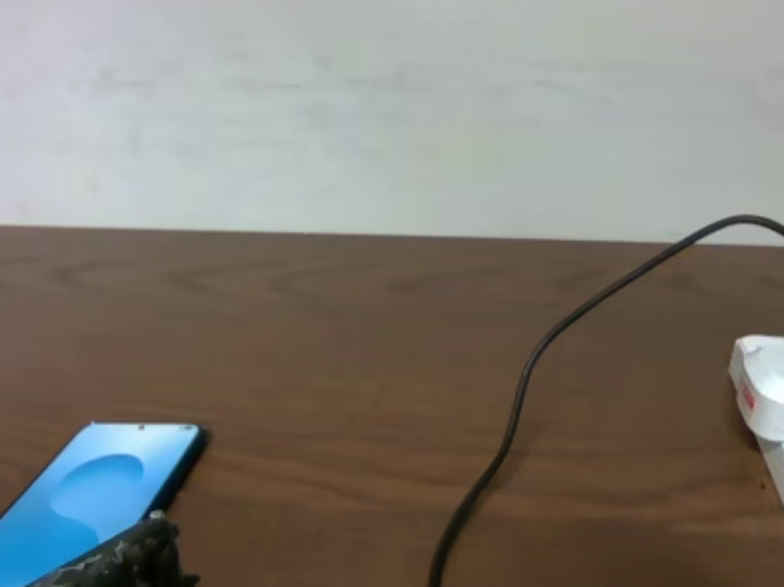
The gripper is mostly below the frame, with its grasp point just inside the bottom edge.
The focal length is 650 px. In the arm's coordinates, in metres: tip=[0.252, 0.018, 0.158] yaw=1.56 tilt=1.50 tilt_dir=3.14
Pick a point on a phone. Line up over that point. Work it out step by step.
Phone: pixel (117, 473)
Spot straight below the gripper: below the image
Offset right in the image ≈ -0.202 m
Offset up in the image ≈ 0.195 m
Image right, in the arm's axes = (cos(yaw), sin(yaw)) = (cos(1.56), sin(1.56)) = (0.011, 1.000)
Image up, in the arm's axes = (-sin(yaw), cos(yaw)) = (-1.000, 0.011)
Move = offset right × image right + offset up × image up = -0.202 × (0.011, 1.000) + 0.195 × (-1.000, 0.011) = (-0.197, -0.200) m
Goal = tip + move = (0.252, 0.018) + (-0.197, -0.200) = (0.055, -0.182) m
Length of the move = √((-0.197)² + (-0.200)²) = 0.281 m
Lined up to begin with (within 0.02 m)? 0.281 ≥ 0.02, so no
